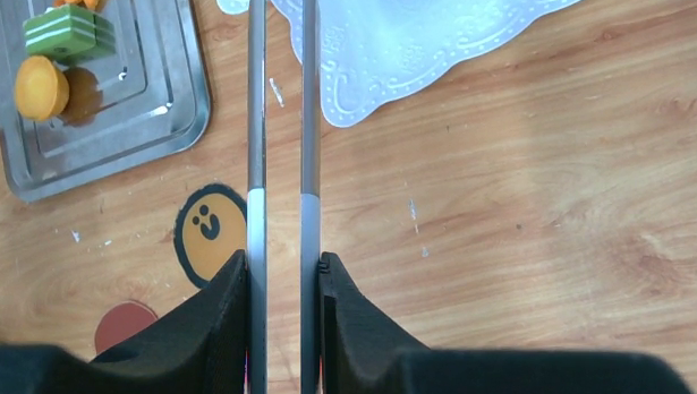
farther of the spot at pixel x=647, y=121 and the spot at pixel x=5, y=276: spot at pixel x=5, y=276
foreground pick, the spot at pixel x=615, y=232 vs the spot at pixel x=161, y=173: spot at pixel x=615, y=232
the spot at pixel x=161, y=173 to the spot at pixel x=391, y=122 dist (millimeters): 212
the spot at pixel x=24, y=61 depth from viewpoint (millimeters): 442
